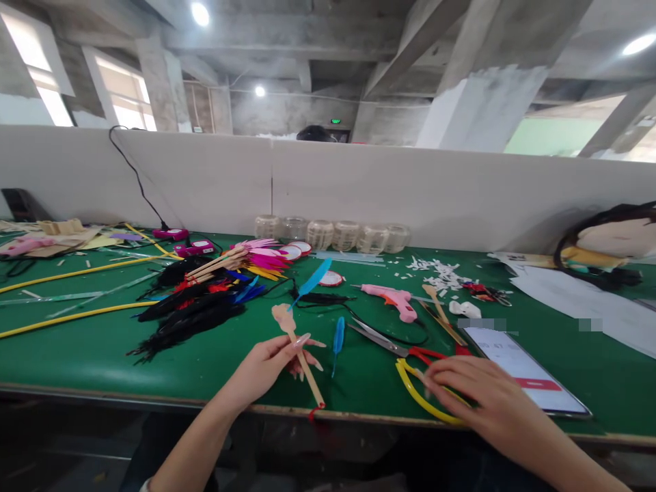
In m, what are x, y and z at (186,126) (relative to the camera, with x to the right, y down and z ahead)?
(-2.722, -3.049, 3.784)

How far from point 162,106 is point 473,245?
15.773ft

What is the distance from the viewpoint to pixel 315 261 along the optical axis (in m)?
0.604

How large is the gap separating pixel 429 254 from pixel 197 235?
2.707ft

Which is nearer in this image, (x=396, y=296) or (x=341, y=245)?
(x=396, y=296)

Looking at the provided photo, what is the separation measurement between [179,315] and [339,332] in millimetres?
286

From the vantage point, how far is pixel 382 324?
417 millimetres

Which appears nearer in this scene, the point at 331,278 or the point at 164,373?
the point at 164,373

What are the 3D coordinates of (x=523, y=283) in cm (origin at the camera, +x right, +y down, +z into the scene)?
(50.1, 13.1, 64.1)

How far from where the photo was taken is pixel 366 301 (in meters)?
0.476

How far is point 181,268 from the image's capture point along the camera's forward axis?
46.2cm

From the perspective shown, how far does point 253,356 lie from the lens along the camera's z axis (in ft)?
0.830

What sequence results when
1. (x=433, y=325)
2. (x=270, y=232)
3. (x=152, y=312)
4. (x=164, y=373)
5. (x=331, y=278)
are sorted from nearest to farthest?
(x=164, y=373)
(x=152, y=312)
(x=433, y=325)
(x=331, y=278)
(x=270, y=232)

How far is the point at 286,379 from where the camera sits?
266 millimetres

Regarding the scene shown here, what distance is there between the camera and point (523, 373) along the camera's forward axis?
1.163 feet

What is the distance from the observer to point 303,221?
0.681m

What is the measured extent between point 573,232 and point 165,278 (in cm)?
120.8

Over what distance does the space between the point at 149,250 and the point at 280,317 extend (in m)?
0.540

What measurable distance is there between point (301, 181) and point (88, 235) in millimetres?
722

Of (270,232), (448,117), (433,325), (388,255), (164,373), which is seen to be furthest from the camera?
(448,117)

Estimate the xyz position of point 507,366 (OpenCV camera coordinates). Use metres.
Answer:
(0.263, 0.238, 0.363)

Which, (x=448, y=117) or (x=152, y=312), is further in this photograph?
(x=448, y=117)

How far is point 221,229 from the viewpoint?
2.423 ft
